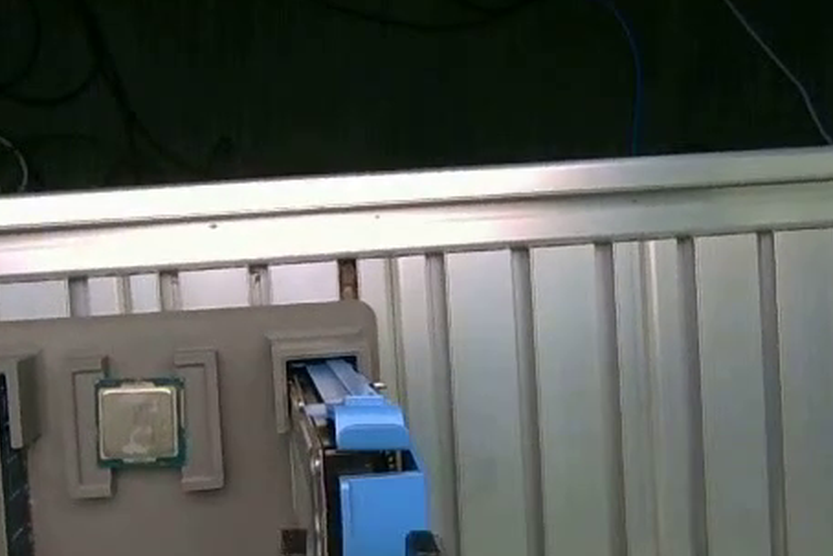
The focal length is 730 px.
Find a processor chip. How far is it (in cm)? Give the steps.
Pixel: (140, 424)
Opposite edges: (96, 424), (182, 421)
Size in pixels = √((182 − 96)² + (424 − 421)²) = 86 px
Physical size ≈ 3.5 cm
Distance = focal length × physical size ÷ size in pixels = 730 × 3.5 ÷ 86 = 29.7 cm
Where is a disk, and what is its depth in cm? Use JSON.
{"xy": [362, 448], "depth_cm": 17.2}
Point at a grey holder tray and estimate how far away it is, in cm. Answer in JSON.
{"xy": [30, 338], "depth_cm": 30.8}
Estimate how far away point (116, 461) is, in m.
0.303
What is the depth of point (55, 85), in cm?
113.9
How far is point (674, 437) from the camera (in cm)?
33.8
